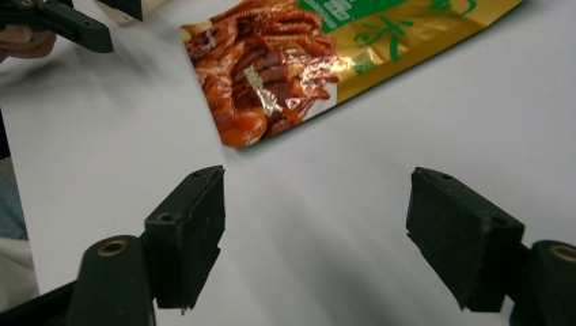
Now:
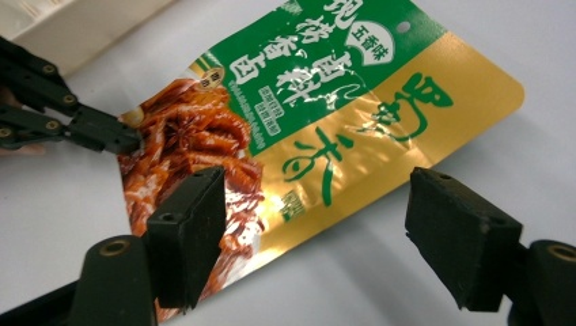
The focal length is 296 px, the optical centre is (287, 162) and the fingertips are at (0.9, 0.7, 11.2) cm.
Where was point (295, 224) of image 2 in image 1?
[366, 76]
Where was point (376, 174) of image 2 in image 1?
[436, 39]
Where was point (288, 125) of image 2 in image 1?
[356, 12]
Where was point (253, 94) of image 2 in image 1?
out of view
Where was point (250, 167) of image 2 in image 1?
[324, 40]
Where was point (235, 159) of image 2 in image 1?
[310, 35]
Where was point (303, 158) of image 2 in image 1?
[371, 33]
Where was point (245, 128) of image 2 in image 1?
[316, 17]
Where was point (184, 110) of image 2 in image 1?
[256, 11]
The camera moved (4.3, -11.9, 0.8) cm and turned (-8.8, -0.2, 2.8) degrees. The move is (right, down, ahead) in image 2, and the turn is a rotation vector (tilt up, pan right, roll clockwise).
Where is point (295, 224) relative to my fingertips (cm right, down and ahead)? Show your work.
Match in image 1: (366, 76)
Lens distortion: small
With the camera's turn undone = (366, 76) rotated by (8.8, 0.2, -2.8) degrees = (366, 20)
Disparity in y = 20 − 224 = -204 px
Pixels from centre = 20 − 162 = -142 px
Depth = (focal length × move down − pixels from centre × move ahead) ÷ disparity = (296 × (-11.9) − (-142) × 0.8) ÷ (-204) = (-3522.4 − (-113.6)) ÷ (-204) = -3408.8 ÷ (-204) = 16.7 cm
Right of the camera = (x − centre x) × depth ÷ focal length = (295 − 287) × 16.7 ÷ 296 = 0.5 cm
Down from the camera = (y − centre y) × depth ÷ focal length = (224 − 162) × 16.7 ÷ 296 = 3.5 cm
From the fingertips = (right, down, depth) − fingertips = (0.5, 3.5, 16.7) − (0.9, 0.7, 11.2) = (-0.4, 2.8, 5.5) cm
Between the fingers? no
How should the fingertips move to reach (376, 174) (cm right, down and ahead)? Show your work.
Match in image 1: (436, 39)
Lens distortion: small
With the camera's turn undone = (436, 39) rotated by (8.8, 0.2, -2.8) degrees = (442, -27)
Disparity in y = -27 − 174 = -201 px
Pixels from centre = -27 − 162 = -189 px
Depth = (focal length × move down − pixels from centre × move ahead) ÷ disparity = (296 × (-11.9) − (-189) × 0.8) ÷ (-201) = (-3522.4 − (-151.2)) ÷ (-201) = -3371.2 ÷ (-201) = 16.8 cm
Right of the camera = (x − centre x) × depth ÷ focal length = (376 − 287) × 16.8 ÷ 296 = 5.1 cm
Down from the camera = (y − centre y) × depth ÷ focal length = (174 − 162) × 16.8 ÷ 296 = 0.7 cm
From the fingertips = (right, down, depth) − fingertips = (5.1, 0.7, 16.8) − (0.9, 0.7, 11.2) = (4.2, 0.0, 5.6) cm
Between the fingers? no
